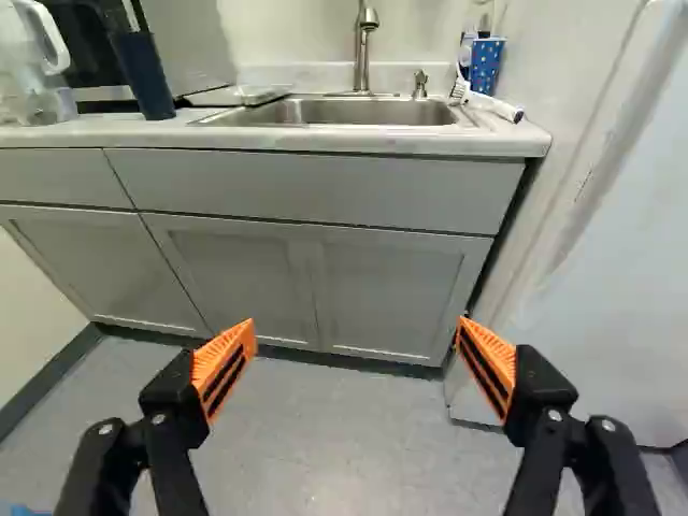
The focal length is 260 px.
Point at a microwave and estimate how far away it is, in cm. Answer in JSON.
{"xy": [187, 31], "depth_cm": 71.0}
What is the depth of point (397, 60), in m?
0.89
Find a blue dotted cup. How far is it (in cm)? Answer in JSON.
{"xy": [486, 56], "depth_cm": 70.5}
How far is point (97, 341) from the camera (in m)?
1.14
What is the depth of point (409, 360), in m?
0.92
